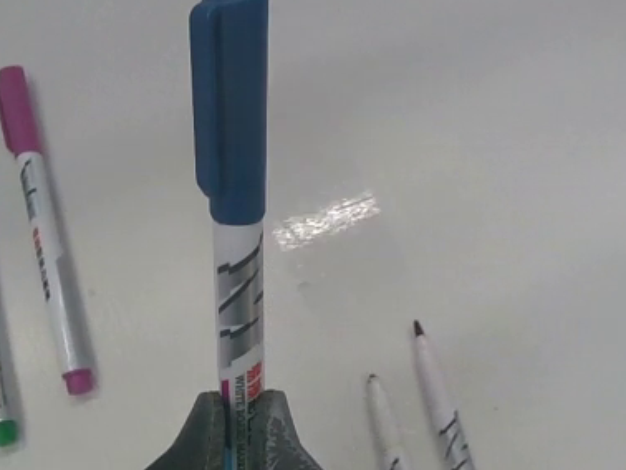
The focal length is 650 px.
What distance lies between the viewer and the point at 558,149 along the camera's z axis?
310 millimetres

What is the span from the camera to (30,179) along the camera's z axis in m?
0.254

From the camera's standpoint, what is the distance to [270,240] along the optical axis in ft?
0.882

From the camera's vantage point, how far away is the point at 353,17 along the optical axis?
1.056ft

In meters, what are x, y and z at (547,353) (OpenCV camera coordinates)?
(0.097, 0.049, 0.268)

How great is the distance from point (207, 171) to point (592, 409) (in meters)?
0.215

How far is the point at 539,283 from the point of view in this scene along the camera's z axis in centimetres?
28.1

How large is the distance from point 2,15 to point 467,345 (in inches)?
9.87

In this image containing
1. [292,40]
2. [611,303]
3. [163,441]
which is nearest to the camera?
[163,441]

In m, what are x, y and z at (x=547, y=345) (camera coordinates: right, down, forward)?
(0.098, 0.046, 0.270)

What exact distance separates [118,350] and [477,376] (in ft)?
0.469

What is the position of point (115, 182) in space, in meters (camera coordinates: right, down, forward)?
(-0.083, -0.022, 0.268)

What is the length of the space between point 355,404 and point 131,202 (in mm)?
123

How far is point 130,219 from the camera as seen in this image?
26.3 centimetres

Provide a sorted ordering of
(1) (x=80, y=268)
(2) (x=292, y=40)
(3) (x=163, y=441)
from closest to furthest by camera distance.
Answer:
1. (3) (x=163, y=441)
2. (1) (x=80, y=268)
3. (2) (x=292, y=40)

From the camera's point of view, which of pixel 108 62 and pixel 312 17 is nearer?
pixel 108 62

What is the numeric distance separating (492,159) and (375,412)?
0.131 m

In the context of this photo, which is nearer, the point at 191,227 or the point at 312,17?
the point at 191,227

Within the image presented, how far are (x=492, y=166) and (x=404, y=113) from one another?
47mm

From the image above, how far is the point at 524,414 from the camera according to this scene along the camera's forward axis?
256mm

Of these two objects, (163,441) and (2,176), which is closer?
(163,441)

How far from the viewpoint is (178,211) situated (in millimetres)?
268

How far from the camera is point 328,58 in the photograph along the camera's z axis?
0.310m
